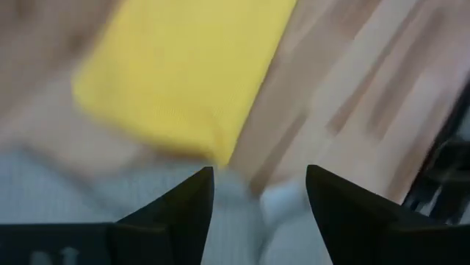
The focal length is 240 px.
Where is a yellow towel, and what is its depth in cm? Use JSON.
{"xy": [169, 79], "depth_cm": 20.5}
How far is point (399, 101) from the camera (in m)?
0.256
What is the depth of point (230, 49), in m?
0.221
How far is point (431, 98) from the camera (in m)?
0.266
